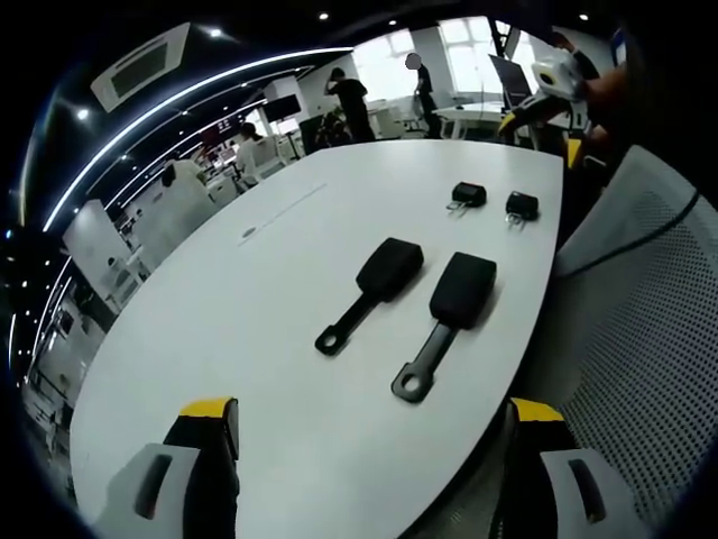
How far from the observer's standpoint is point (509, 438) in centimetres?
6.5

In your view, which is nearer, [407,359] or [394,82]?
[407,359]

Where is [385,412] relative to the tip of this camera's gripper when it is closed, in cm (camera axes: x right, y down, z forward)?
(0.9, 4.6, 6.2)

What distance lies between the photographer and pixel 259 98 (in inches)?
149.05

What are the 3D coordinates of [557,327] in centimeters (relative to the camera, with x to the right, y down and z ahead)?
(18.6, 4.1, 18.0)

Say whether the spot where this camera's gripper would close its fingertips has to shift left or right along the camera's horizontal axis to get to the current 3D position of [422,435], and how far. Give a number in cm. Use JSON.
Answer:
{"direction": "right", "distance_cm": 3.7}

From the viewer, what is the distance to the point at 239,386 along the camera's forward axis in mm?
228

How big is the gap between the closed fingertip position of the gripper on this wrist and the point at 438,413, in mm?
83

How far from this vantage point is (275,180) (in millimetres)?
877

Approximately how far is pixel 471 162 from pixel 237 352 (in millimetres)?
615

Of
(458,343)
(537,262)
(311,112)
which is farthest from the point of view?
(311,112)

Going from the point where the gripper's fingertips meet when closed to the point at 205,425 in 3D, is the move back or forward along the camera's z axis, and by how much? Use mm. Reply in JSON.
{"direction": "back", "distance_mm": 52}

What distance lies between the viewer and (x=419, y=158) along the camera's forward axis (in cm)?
57.7

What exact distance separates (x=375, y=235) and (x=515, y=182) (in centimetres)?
31.2

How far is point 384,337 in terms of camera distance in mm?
230

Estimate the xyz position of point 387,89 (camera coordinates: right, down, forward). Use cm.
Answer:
(32.7, -364.1, 328.8)

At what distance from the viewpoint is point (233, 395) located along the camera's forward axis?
0.22 meters

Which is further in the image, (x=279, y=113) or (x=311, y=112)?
(x=311, y=112)

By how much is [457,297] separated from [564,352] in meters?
0.12

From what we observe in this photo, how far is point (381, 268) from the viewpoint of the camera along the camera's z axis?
258 millimetres

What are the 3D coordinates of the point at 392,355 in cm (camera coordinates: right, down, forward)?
(2.1, 6.4, 21.4)

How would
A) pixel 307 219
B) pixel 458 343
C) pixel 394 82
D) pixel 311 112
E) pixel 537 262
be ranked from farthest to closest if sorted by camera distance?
pixel 311 112
pixel 394 82
pixel 307 219
pixel 537 262
pixel 458 343

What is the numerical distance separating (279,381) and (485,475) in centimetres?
21.2

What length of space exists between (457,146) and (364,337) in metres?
0.67

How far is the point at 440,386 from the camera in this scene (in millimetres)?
180

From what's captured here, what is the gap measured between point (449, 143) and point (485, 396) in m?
0.76

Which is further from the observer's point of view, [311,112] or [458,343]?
[311,112]
